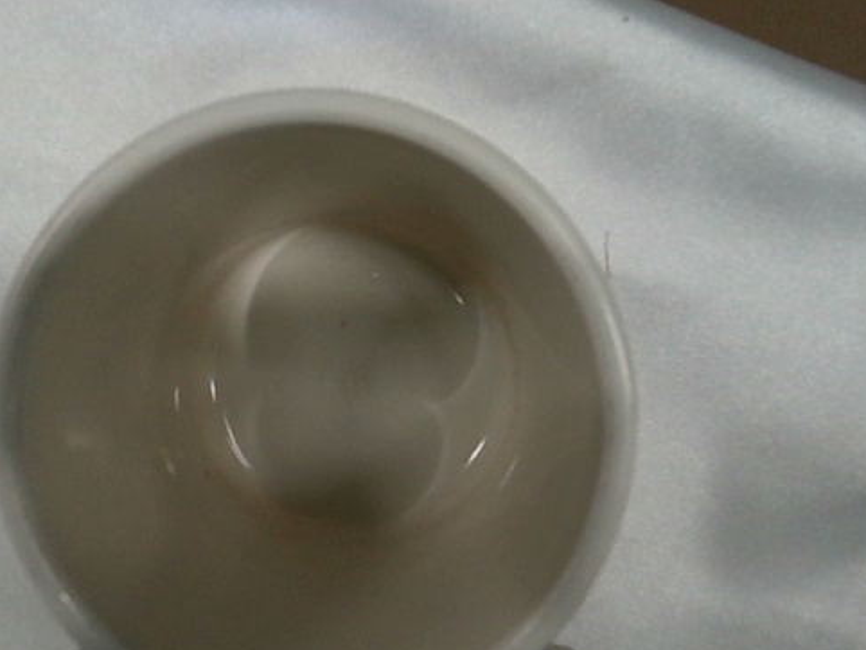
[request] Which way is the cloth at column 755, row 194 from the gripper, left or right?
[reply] right
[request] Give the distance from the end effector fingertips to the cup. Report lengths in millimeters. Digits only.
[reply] 43
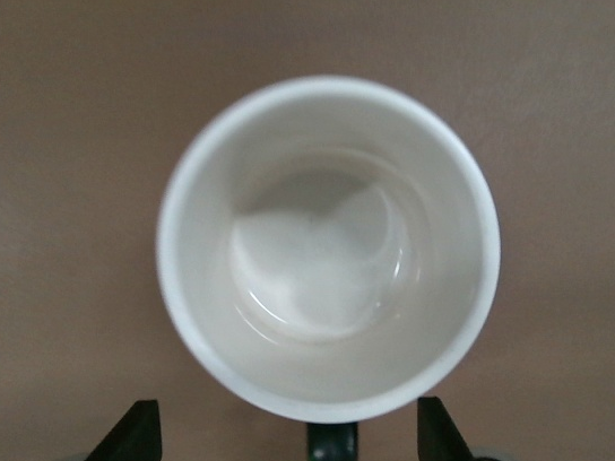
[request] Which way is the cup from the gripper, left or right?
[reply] right
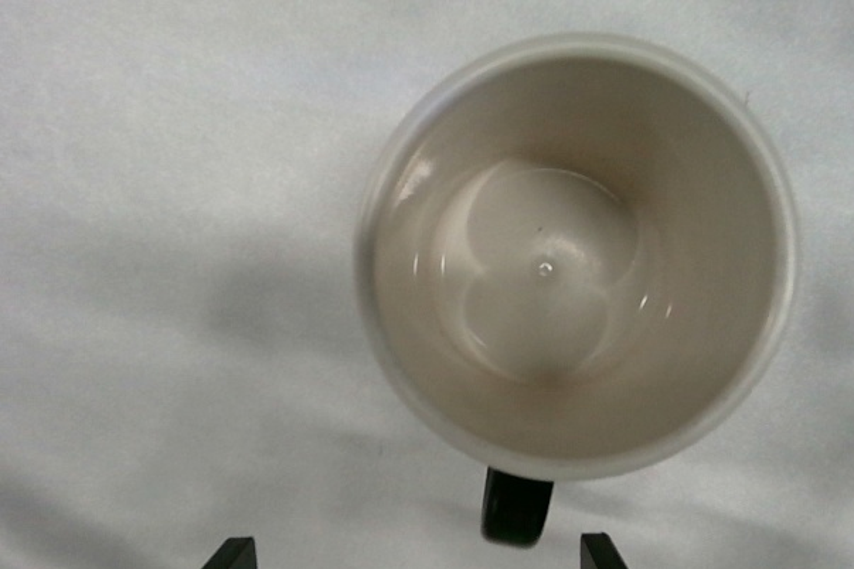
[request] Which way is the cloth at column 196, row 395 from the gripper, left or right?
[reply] left
